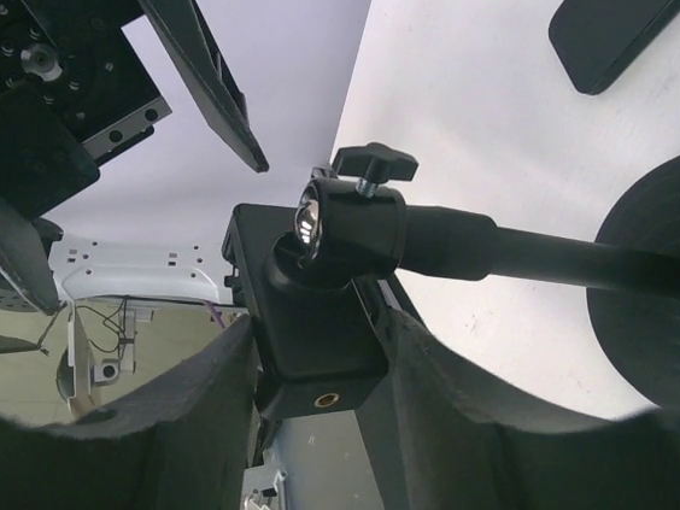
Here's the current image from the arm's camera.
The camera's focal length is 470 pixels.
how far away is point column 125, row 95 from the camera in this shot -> 21.6 centimeters
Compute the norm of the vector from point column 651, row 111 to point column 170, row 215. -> 73.4 centimeters
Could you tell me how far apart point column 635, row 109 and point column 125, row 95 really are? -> 25.0 centimeters
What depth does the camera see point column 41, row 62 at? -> 19.5 centimeters
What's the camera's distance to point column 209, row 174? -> 79.4 centimeters
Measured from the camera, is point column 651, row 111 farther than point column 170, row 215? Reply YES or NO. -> NO
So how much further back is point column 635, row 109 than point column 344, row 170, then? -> 11.7 centimeters
